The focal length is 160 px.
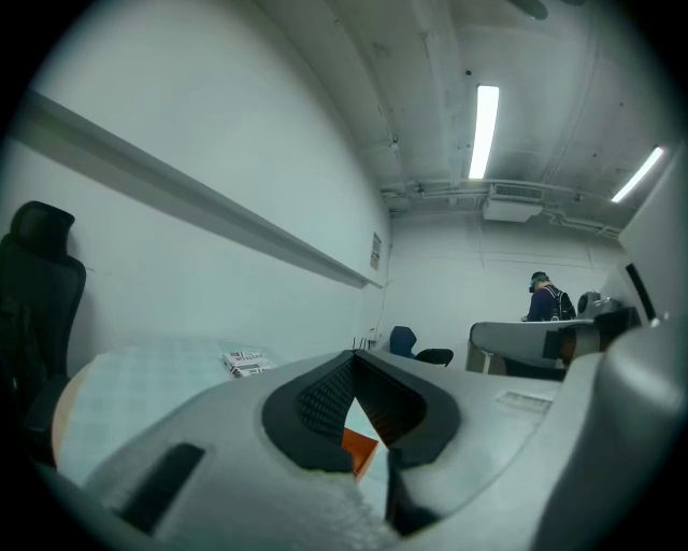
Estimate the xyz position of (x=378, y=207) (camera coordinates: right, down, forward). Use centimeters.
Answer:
(60.1, -120.3, 272.6)

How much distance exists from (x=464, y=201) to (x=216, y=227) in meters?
3.76

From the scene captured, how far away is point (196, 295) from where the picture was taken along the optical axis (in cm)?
69.5

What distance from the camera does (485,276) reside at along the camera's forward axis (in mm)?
2410

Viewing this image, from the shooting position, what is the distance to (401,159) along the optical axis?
2.06 metres

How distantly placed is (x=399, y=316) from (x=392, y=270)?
3.072 ft

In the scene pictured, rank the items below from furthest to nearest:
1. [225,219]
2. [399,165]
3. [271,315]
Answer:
[399,165], [271,315], [225,219]

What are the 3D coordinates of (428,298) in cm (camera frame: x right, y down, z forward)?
(154.4, 44.3, 279.9)

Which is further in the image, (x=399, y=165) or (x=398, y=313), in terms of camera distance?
(x=398, y=313)

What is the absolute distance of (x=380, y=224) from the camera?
2.79 metres

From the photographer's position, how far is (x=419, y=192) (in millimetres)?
2637

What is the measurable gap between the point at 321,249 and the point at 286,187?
603 mm

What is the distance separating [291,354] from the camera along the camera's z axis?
132.0 centimetres

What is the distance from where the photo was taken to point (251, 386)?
6.0 centimetres

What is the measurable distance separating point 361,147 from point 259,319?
2463 mm

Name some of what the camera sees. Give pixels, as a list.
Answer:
- orange box (361, 449)

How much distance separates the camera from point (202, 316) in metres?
0.72
